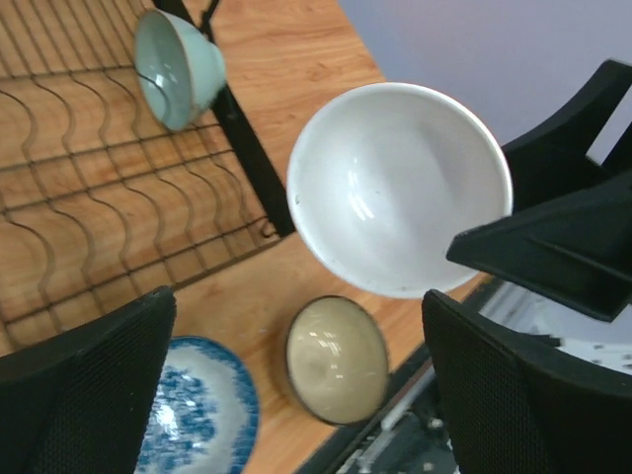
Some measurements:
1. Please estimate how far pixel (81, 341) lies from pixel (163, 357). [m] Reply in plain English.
The straight-line distance between pixel (81, 341) and pixel (163, 357) is 0.048 metres.
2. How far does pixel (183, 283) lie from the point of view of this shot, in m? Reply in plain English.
Along the camera's viewing axis, pixel (183, 283) is 0.406 metres out.
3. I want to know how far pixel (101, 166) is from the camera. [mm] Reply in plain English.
The distance between the lens and pixel (101, 166) is 425 millimetres.
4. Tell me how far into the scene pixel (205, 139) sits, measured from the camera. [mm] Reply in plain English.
The depth of pixel (205, 139) is 500 millimetres.
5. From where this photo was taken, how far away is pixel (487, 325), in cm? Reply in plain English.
Relative to the camera, pixel (487, 325) sits at a depth of 10.8 centimetres.
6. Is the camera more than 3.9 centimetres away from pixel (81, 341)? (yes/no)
yes
